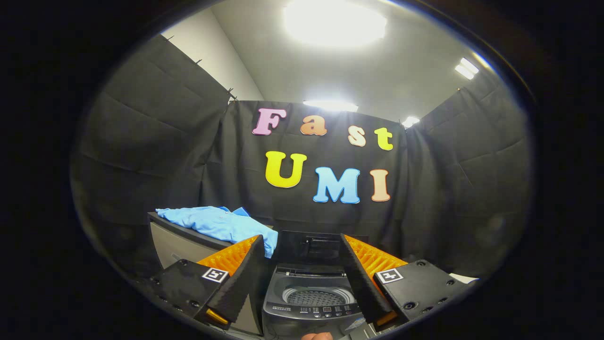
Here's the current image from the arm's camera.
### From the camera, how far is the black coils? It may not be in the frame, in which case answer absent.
absent

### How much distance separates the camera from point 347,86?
200.2 centimeters.

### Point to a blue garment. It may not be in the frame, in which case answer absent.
222,224

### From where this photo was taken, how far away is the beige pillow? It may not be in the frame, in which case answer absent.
absent

